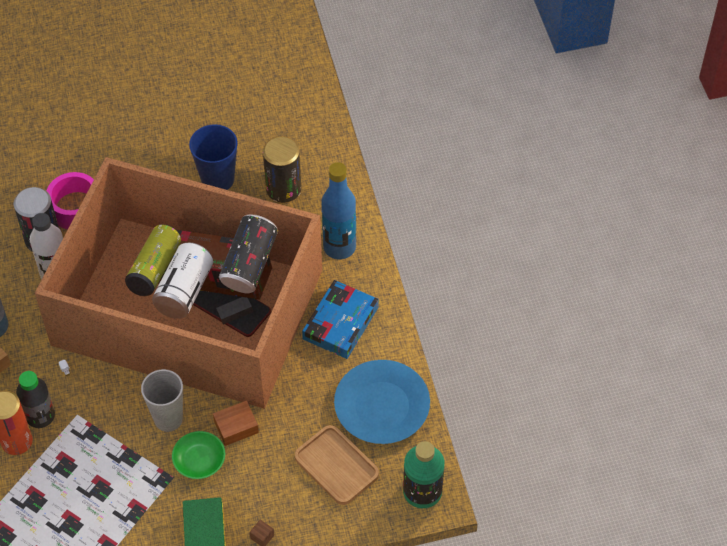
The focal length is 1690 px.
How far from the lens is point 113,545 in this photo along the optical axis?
275.7cm

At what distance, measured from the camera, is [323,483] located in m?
2.805

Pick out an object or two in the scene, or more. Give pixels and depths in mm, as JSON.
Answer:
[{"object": "can", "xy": [152, 260], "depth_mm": 2880}]

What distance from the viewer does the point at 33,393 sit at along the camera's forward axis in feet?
9.175

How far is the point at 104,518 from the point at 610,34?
2.381 meters

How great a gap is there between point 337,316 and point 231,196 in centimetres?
27.9

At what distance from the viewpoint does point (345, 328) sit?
294.9 cm

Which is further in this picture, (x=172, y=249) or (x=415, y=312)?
(x=415, y=312)

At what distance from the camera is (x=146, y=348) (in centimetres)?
285.5

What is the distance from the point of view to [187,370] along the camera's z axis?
9.424 ft

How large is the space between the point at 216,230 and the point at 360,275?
27.0 cm

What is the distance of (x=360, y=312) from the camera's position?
2.967 meters

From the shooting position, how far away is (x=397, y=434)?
2.853 meters

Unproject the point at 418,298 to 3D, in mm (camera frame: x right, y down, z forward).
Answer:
(135, 63, 4144)

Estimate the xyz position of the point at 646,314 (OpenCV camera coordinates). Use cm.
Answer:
(68.8, 10.1, 411.7)

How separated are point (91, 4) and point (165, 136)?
0.378 meters

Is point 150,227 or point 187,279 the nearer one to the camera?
point 187,279

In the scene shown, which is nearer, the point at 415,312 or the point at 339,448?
the point at 339,448
